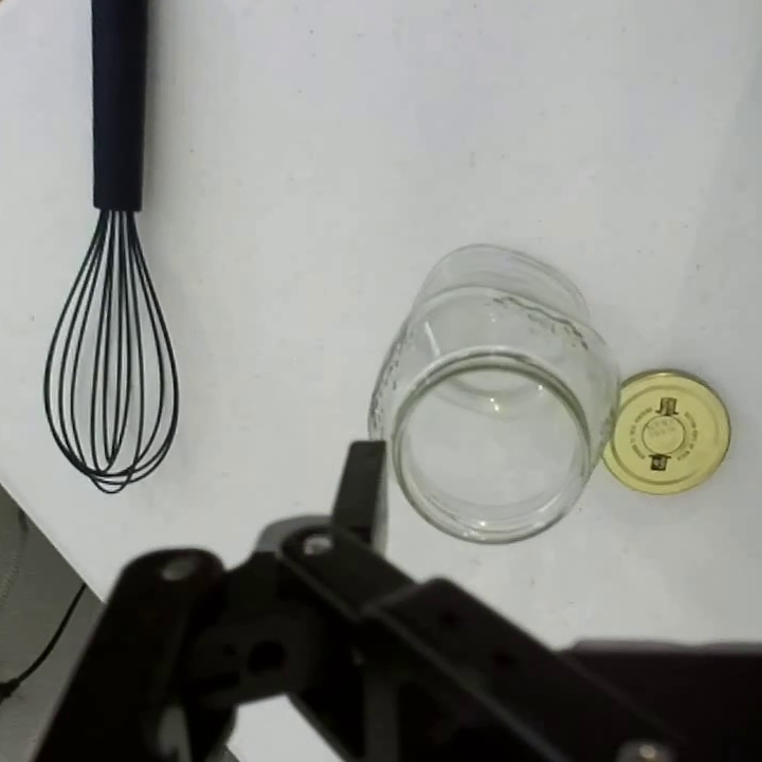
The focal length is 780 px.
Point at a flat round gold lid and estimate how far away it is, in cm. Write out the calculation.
Location: (669, 432)
Edges: (654, 495), (687, 373)
Apparent size = sqrt((687 - 654)**2 + (495 - 373)**2) = 126 px
True size ~ 6.6 cm
Distance = focal length * true size / apparent size = 780 * 6.6 / 126 = 40.9 cm
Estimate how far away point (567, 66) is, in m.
0.355
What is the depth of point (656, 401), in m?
0.387
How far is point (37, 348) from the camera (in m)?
0.412
